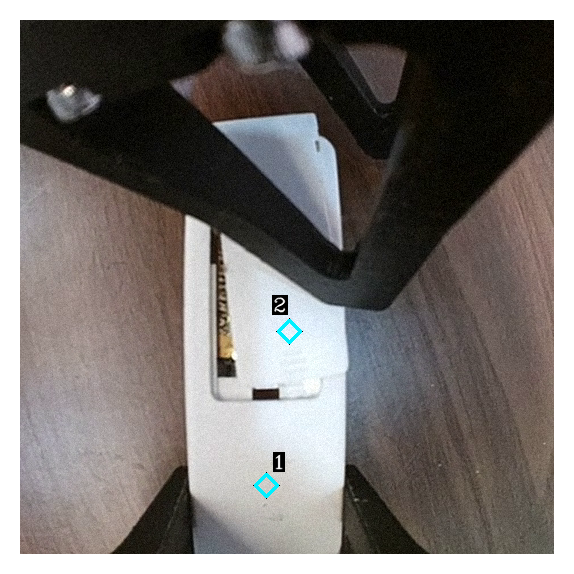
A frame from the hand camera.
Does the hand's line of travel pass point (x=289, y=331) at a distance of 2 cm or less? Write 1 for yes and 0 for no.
0
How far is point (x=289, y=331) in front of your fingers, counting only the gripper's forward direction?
0.5 cm along the approach axis.
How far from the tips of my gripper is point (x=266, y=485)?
1.9 cm from the fingertips.
